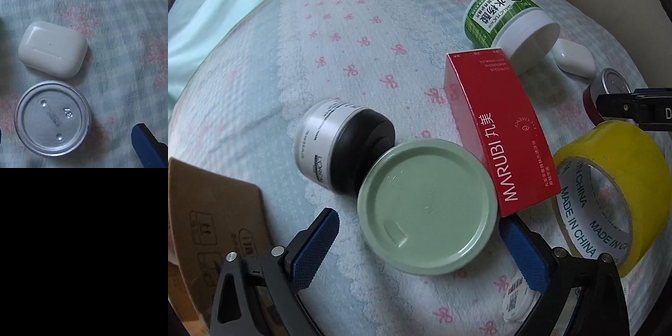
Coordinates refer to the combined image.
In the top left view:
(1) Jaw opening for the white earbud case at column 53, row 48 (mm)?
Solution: about 58 millimetres
